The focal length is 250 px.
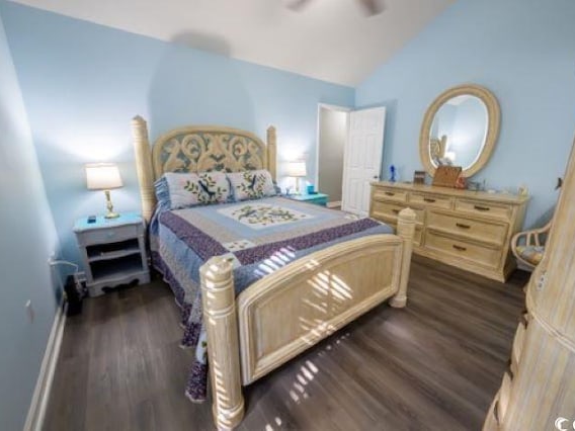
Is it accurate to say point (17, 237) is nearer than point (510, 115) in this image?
Yes

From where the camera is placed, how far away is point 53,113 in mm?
2262

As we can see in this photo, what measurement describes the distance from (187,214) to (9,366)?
4.59ft

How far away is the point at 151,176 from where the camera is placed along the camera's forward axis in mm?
2790

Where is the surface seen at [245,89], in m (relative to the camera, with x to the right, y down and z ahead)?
(-0.56, -1.68, 3.38)

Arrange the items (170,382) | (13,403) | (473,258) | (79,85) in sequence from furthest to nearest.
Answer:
(473,258)
(79,85)
(170,382)
(13,403)

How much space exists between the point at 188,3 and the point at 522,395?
3368mm

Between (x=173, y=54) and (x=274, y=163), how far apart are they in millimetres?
1745

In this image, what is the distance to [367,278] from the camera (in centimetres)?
184

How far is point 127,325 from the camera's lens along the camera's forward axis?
1.98 m

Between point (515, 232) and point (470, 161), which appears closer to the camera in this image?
point (515, 232)

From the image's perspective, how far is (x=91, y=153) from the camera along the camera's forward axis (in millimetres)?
2483

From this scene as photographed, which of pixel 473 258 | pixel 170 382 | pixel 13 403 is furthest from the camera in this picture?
pixel 473 258

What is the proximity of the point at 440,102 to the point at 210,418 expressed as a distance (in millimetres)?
4031

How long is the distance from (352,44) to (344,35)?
23 cm

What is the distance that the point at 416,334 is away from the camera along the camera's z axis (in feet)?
6.09

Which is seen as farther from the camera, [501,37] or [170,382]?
[501,37]

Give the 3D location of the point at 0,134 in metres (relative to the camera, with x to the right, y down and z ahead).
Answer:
(-1.76, -0.50, 1.56)

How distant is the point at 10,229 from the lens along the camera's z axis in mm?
1436

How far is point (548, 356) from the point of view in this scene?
1.95ft

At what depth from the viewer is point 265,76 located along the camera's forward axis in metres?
3.51

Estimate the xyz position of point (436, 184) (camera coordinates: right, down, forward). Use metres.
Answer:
(1.97, -0.40, 3.31)

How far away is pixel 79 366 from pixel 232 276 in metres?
1.37
